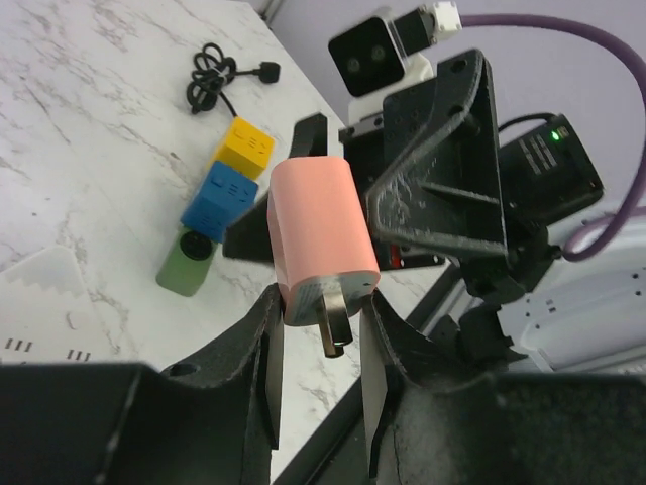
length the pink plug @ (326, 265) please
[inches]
2.4 inches

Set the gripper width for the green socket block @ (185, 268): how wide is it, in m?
0.044 meters

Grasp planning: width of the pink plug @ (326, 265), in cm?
3.0 centimeters

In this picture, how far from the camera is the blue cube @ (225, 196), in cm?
42.5 centimeters

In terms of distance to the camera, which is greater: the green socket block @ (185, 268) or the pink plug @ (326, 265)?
The green socket block

